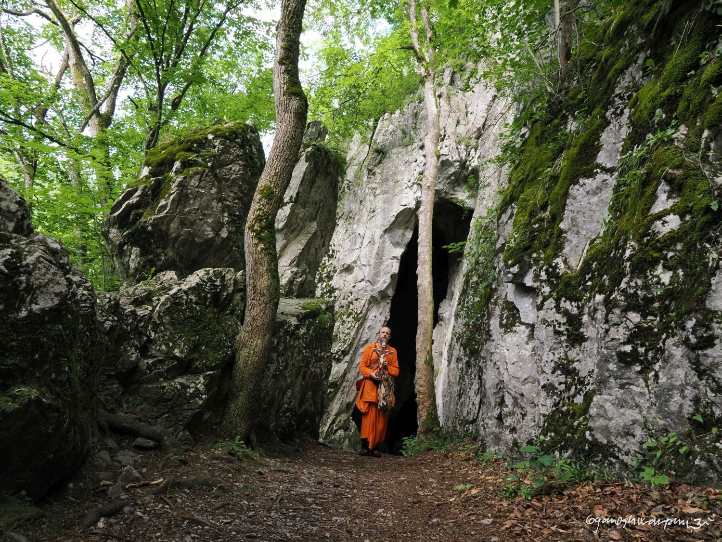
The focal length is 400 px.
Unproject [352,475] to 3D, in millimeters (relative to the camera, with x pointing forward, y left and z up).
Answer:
(5102, 112, -2572)

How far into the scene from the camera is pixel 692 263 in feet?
10.0

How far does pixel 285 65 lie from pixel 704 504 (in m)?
6.37

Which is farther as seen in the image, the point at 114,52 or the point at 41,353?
the point at 114,52

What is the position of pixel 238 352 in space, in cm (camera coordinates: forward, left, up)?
(518, 157, -104)

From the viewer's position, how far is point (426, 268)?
8.80 m

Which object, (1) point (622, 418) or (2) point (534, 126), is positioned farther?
(2) point (534, 126)

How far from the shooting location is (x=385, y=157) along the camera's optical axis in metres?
14.7

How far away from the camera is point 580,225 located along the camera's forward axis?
14.8 ft

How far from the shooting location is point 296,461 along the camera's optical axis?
5.37 m

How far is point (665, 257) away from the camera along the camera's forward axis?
3.25 meters

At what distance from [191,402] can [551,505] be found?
3645mm

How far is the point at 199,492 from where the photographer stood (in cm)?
336

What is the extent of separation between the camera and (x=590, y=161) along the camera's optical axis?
4.63m

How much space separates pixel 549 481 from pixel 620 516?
78 centimetres

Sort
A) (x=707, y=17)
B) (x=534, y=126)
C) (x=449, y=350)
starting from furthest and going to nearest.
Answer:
1. (x=449, y=350)
2. (x=534, y=126)
3. (x=707, y=17)

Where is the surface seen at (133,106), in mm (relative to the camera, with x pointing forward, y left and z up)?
(12008, 6747, 4883)

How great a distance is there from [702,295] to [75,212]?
10.4 m

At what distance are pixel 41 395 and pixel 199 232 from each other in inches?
160

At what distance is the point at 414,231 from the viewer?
578 inches

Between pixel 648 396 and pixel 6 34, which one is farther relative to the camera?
pixel 6 34

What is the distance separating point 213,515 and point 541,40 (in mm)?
7017

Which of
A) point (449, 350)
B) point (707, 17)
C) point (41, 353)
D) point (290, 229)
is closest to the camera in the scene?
point (41, 353)
